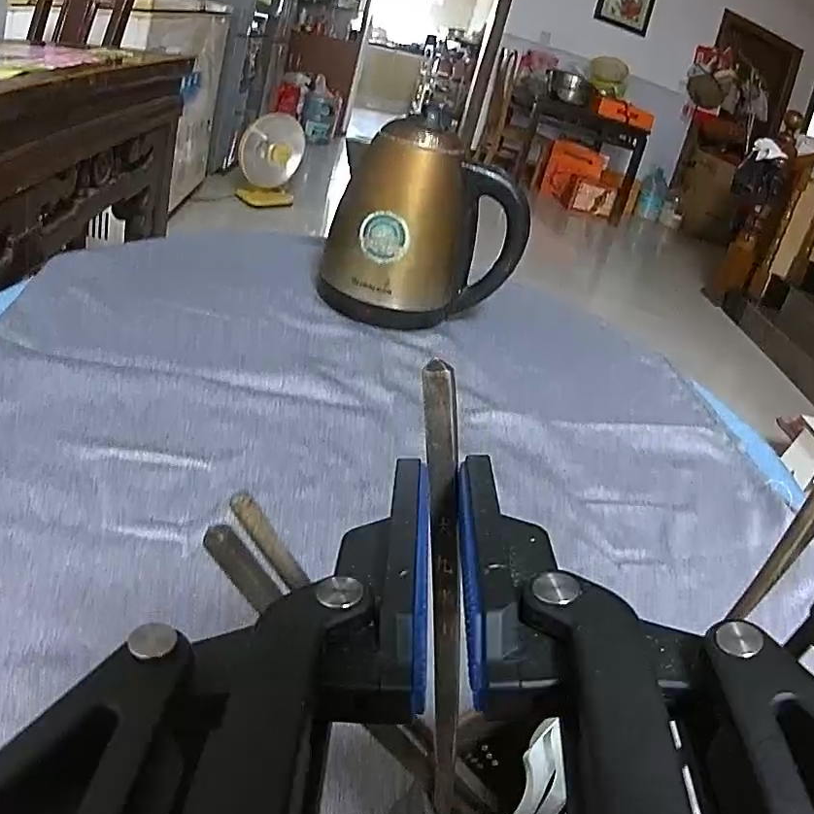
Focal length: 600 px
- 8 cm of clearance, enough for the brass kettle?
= No
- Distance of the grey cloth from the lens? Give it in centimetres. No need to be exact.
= 31
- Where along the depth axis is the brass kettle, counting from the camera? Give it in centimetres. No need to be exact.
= 60
